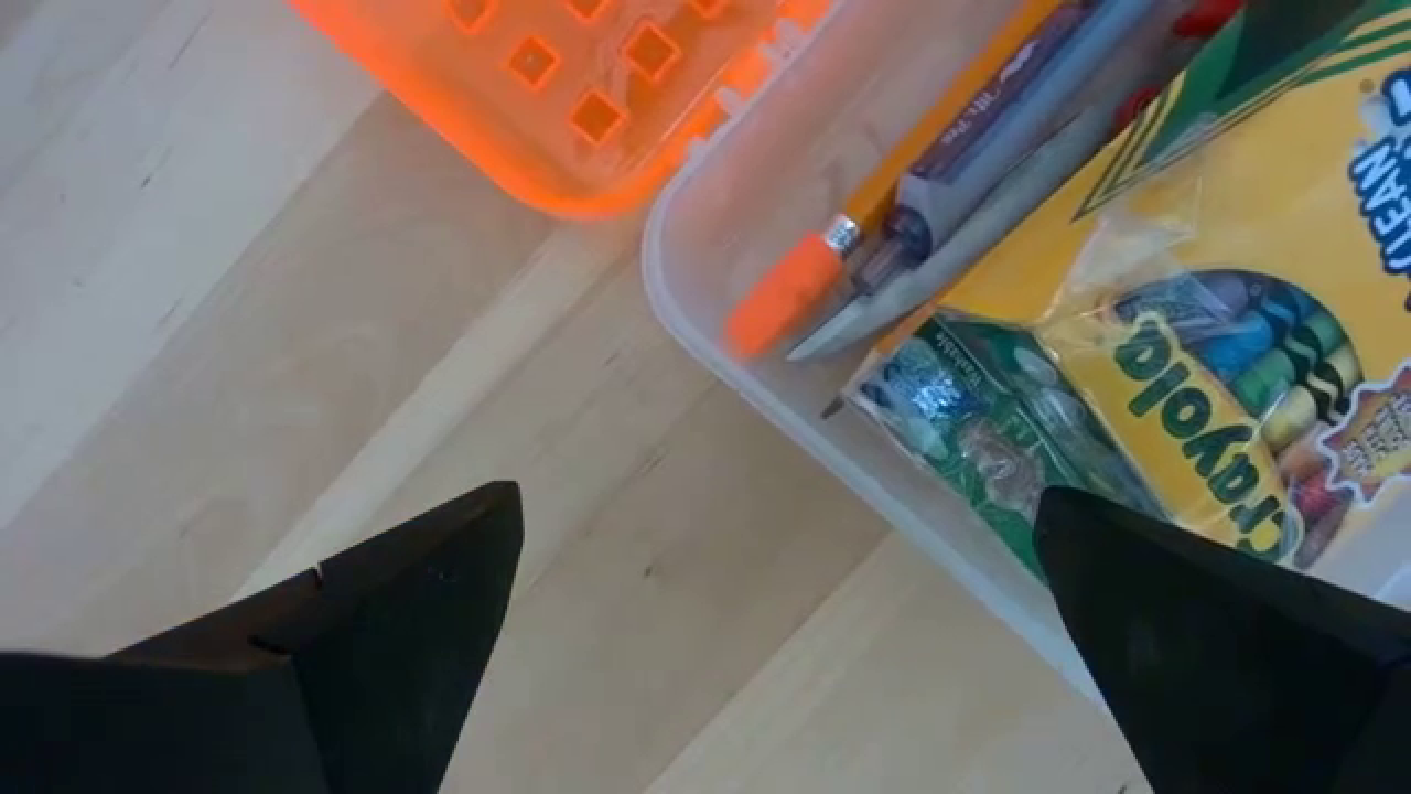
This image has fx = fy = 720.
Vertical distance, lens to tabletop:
6 inches
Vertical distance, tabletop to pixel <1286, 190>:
2 inches
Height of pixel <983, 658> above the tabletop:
0 inches
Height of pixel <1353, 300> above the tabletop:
2 inches
